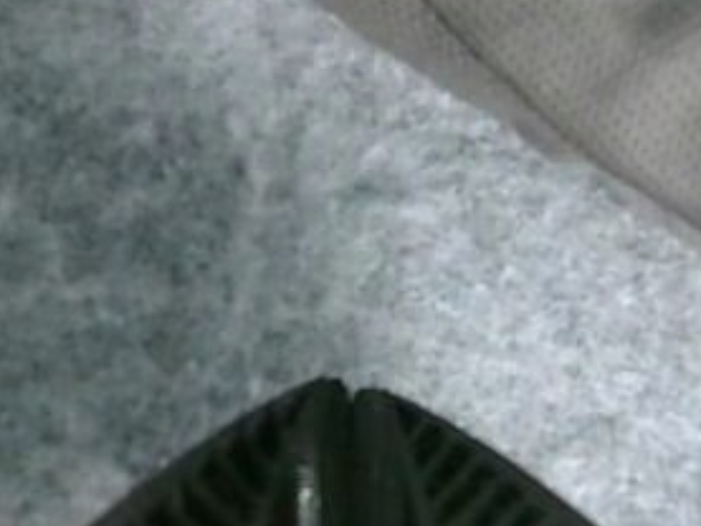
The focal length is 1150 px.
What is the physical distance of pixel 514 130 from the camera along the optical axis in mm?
147

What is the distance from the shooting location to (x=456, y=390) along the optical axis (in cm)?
14.5

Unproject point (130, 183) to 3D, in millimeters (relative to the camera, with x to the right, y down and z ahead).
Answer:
(-28, -10, 149)

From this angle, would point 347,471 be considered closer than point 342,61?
Yes

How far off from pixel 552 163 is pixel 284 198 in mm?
35

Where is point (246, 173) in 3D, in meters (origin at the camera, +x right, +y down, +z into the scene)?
(-0.013, -0.012, 0.148)

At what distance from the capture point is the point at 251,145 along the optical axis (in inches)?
5.85

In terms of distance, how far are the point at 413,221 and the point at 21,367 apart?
0.051 meters

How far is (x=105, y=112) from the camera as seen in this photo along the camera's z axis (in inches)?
5.88

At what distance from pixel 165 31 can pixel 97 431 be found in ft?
0.168

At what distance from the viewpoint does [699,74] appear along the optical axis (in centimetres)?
12.5

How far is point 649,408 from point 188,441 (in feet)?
0.189

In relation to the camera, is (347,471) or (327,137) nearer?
(347,471)

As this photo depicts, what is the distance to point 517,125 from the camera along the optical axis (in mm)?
146

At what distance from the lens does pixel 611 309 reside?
5.71 inches

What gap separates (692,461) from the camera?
143 mm

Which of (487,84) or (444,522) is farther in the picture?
(487,84)

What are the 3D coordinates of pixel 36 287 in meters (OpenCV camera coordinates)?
(-0.039, 0.003, 0.148)

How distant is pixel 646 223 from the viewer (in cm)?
14.6

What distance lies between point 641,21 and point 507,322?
1.65 inches

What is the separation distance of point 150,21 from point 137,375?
4.5 centimetres
